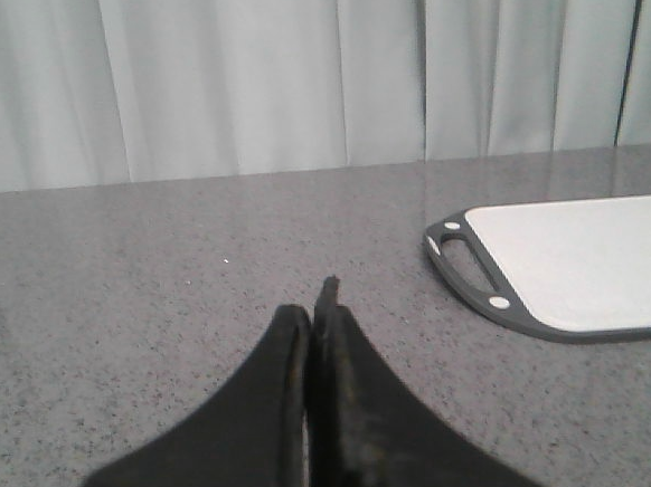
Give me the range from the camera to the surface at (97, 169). approx. 77.5 cm
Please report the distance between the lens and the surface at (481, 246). approx. 53.0 cm
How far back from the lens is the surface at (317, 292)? approx. 47.9 cm
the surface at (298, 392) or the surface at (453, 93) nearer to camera the surface at (298, 392)
